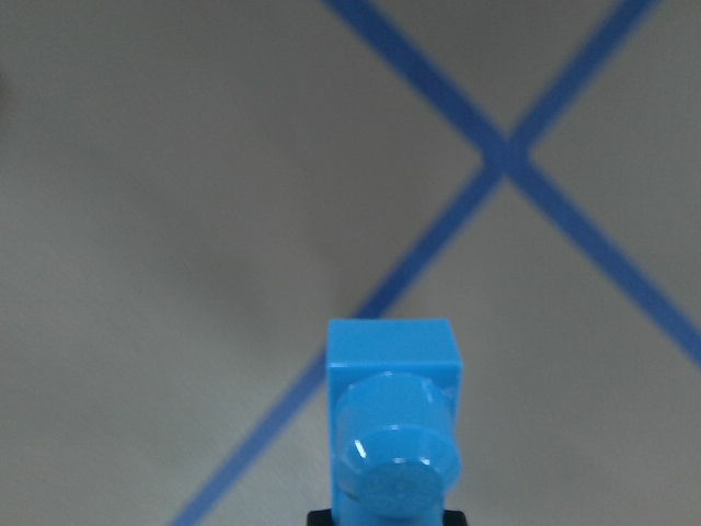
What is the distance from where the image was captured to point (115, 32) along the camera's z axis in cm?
16.7

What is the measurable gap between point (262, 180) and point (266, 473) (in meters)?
0.13

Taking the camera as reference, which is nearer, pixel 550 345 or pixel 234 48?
pixel 234 48

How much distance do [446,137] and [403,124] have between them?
1.6 cm

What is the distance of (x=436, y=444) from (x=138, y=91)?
5.80 inches

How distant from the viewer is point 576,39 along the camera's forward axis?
0.17m

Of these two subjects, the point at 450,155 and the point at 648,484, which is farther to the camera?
the point at 648,484

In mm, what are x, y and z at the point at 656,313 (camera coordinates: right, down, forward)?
(124, 19, 206)

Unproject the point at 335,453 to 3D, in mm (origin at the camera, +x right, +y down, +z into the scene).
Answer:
(-4, 47, 128)

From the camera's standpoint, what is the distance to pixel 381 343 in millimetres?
146

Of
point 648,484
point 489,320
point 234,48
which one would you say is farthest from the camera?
point 648,484

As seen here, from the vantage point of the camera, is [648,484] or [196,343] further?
[648,484]

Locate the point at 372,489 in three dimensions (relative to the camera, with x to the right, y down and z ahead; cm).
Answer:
(0.5, 5.2, 11.9)

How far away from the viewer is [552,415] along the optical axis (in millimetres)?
219

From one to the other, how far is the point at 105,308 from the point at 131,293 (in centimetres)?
1.3

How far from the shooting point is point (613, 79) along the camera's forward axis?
7.01 inches

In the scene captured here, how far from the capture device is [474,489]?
0.757ft

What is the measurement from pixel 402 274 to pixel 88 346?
0.13 meters

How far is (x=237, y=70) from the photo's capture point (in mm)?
174

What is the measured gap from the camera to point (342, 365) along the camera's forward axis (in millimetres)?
137

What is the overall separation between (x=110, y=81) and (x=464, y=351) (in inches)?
6.49

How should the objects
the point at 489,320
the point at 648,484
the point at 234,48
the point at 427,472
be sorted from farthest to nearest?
1. the point at 648,484
2. the point at 489,320
3. the point at 234,48
4. the point at 427,472

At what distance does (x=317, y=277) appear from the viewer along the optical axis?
19.7 cm
